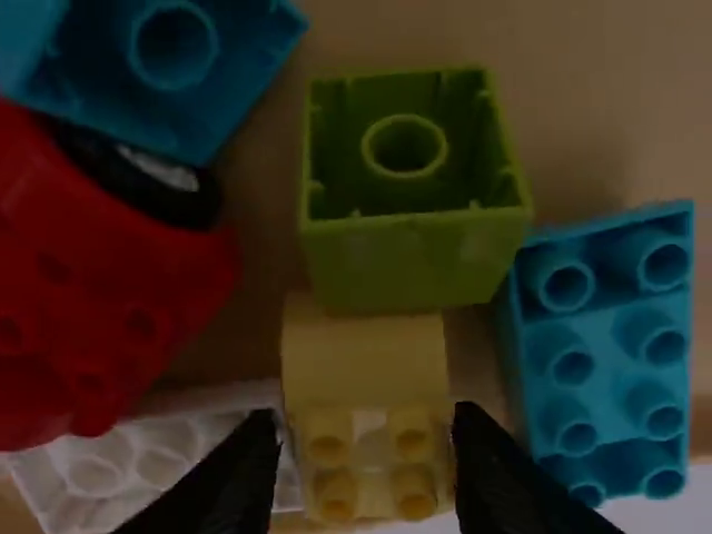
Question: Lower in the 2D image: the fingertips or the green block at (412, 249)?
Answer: the fingertips

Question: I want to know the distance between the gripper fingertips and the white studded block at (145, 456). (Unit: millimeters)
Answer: 50

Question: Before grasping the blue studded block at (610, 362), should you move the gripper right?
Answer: yes

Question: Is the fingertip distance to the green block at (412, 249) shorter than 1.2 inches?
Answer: no

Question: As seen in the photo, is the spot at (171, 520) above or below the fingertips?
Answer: below

